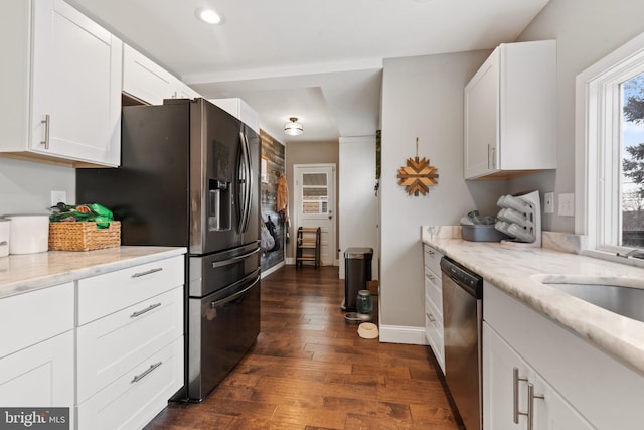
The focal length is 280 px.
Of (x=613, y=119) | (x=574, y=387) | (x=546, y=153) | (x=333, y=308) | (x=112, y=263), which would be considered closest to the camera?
(x=574, y=387)

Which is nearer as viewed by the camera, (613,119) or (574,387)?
(574,387)

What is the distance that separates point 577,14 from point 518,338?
5.84 feet

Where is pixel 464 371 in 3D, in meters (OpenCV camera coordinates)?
(0.65, 0.71, 1.28)

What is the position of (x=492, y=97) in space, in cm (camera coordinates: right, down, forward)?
(110, -76, 181)

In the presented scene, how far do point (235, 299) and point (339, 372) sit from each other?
0.86 m

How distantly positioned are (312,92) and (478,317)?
291 centimetres

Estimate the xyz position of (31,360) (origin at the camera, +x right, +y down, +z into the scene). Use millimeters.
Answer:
(-887, 443, 855)

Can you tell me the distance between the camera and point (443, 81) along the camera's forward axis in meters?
2.31

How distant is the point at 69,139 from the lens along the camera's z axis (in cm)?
137

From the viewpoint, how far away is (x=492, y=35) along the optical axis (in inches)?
81.7

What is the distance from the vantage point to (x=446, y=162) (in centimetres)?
231

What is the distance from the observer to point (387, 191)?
240 centimetres

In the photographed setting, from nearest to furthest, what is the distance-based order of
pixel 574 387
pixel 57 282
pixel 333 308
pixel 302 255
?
pixel 574 387 → pixel 57 282 → pixel 333 308 → pixel 302 255

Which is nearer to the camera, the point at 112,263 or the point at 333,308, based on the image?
the point at 112,263

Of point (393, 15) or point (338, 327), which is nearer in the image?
point (393, 15)

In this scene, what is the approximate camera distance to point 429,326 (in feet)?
6.89

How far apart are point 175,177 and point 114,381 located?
3.23 feet

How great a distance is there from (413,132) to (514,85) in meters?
0.76

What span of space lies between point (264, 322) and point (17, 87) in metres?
2.35

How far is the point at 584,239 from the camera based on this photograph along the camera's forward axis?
1455 millimetres

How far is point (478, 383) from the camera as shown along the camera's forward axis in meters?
1.13

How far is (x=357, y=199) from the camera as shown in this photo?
4.58m
